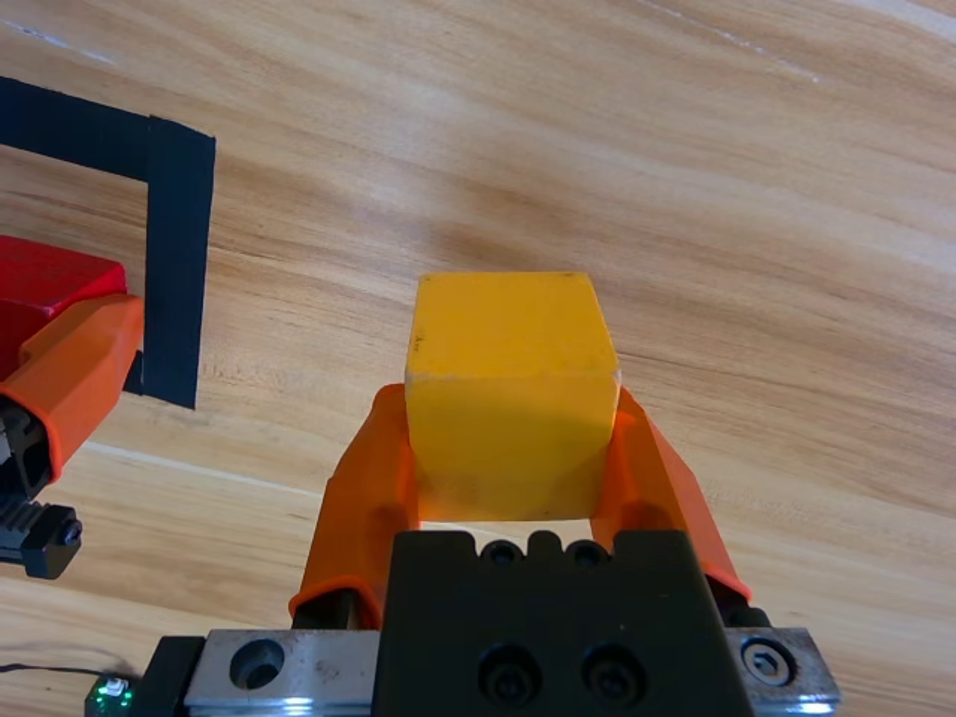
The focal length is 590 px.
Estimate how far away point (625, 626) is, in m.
0.069
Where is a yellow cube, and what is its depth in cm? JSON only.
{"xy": [513, 374], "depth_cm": 10.8}
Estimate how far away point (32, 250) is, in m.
0.177
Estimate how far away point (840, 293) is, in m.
0.199
